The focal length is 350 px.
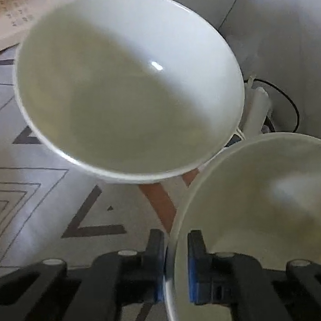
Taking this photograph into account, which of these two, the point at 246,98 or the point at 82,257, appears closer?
the point at 82,257

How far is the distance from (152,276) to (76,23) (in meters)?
0.196

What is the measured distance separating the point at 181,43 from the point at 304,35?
64.6cm

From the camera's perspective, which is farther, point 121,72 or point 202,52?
point 121,72

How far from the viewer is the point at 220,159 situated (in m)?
0.158

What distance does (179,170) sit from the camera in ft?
0.611

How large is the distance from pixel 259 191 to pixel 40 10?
0.232 m

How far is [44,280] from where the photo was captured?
3.23 inches

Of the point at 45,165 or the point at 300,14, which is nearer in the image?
the point at 45,165

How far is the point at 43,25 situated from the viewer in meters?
0.208

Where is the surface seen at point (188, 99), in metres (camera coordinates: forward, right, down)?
(0.257, 0.021, -0.046)

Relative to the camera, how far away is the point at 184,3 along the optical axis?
0.745 metres

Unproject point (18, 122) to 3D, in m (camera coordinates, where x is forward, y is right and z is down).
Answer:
(0.251, -0.110, -0.029)

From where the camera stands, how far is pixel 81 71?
25.8 cm

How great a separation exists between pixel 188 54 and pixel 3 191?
0.554 feet

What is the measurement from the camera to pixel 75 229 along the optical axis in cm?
23.0

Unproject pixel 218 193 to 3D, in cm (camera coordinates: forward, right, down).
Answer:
(17.8, 3.0, 1.7)

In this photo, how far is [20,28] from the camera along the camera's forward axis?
258mm

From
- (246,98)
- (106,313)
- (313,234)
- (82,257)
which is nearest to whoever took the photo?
(106,313)

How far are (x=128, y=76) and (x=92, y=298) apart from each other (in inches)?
8.93

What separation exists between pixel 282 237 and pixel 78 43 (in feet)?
0.650

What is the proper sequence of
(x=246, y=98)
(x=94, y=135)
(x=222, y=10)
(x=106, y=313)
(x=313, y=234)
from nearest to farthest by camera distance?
(x=106, y=313) < (x=313, y=234) < (x=94, y=135) < (x=246, y=98) < (x=222, y=10)

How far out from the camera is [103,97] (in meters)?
0.271
